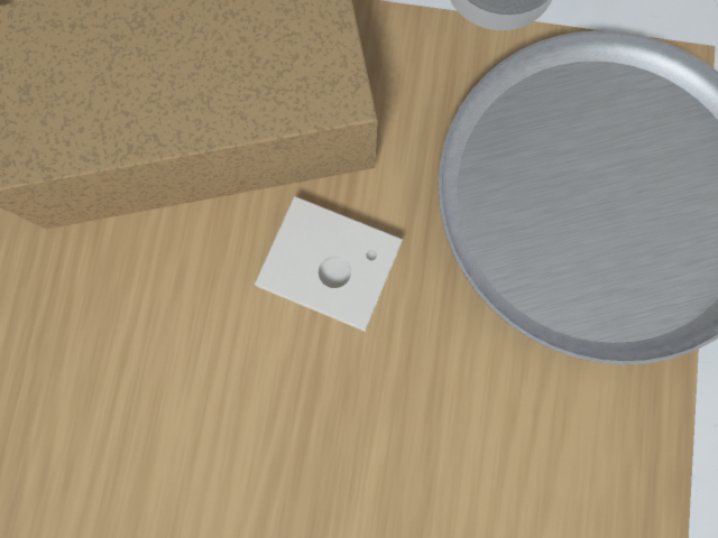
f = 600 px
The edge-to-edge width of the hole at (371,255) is 0.6 centimetres.
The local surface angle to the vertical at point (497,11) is 1°.
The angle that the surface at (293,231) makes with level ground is 0°.
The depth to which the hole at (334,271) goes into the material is 0.8 centimetres.
